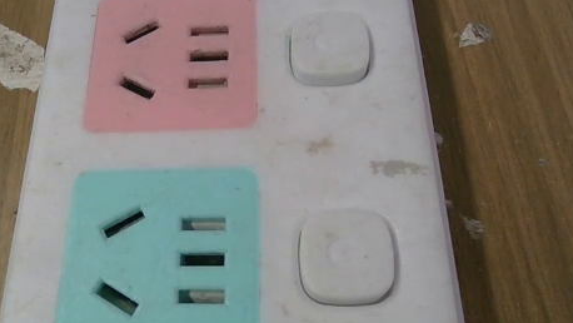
**Which is more likely to get stuck when fed through a small hole, the teal outlet square at (162, 286) or the rounded-square white button at (332, 48)?**
The teal outlet square.

**Would pushing the rounded-square white button at (332, 48) to the left, as seen from the camera, move it toward the teal outlet square at (162, 286)?**
Yes.

**Would the rounded-square white button at (332, 48) take up less room on the table than the pink outlet square at (175, 54)?**
Yes.

**If we keep only the pixel columns to the left of the rounded-square white button at (332, 48)'s center, is the pink outlet square at (175, 54)'s center kept?**
Yes.

**If this image were a map with north pointing up, which of the rounded-square white button at (332, 48) or the teal outlet square at (162, 286) would lie further north?**
The rounded-square white button.

